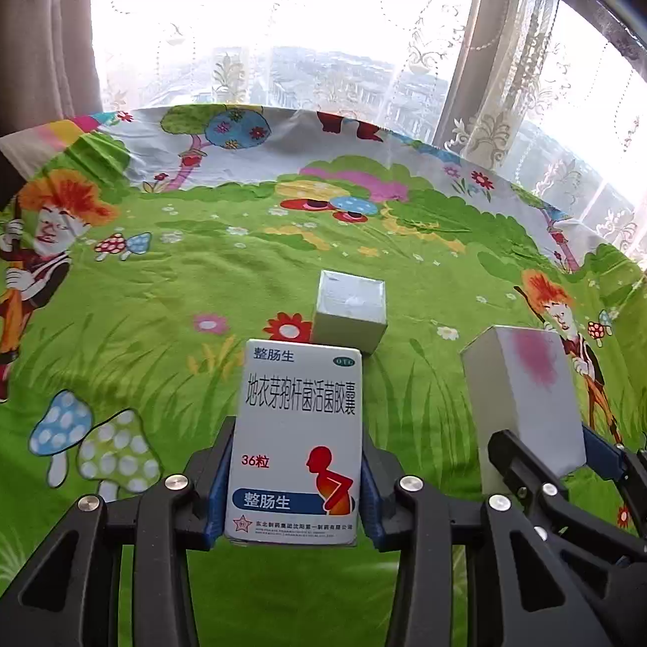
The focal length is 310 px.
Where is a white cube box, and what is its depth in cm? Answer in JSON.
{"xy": [351, 304], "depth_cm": 18.6}
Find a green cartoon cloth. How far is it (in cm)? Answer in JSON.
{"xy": [99, 313], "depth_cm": 20.6}
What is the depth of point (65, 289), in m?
0.22
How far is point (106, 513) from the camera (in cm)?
6.3
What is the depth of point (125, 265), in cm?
23.9
